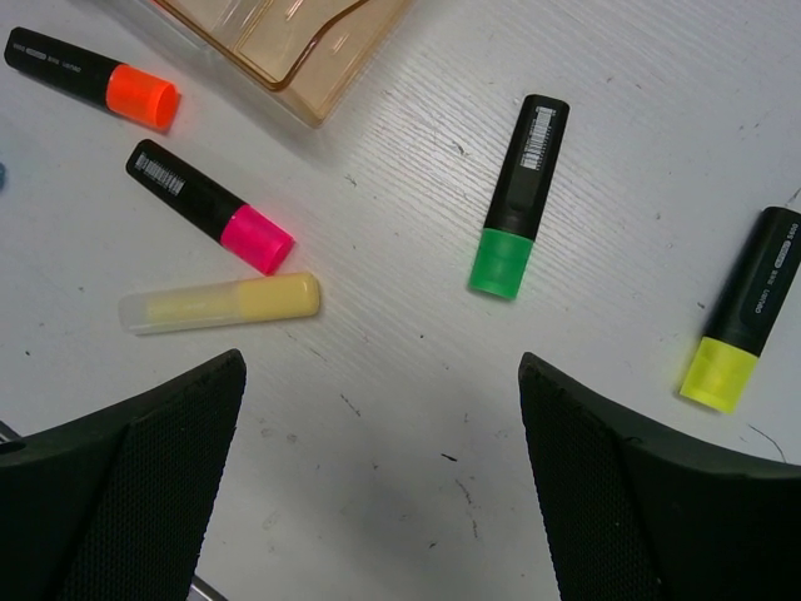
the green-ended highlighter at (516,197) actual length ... 10 centimeters
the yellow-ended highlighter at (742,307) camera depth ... 24 centimeters
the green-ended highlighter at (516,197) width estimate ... 3 centimeters
